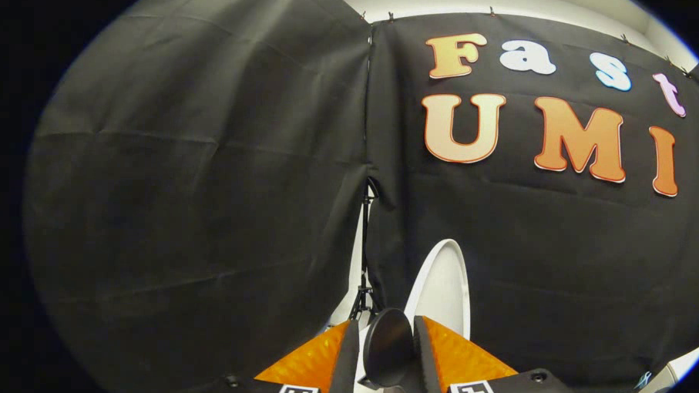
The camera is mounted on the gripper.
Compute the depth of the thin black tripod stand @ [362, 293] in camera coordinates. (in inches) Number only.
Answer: 48.3
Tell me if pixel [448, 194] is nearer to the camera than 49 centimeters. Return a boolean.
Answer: false
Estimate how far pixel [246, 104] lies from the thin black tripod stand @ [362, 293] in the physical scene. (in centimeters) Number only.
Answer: 112.2
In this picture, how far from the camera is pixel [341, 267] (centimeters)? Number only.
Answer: 109.0
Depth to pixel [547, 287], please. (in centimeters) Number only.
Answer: 71.5
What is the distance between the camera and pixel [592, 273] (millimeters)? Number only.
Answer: 594
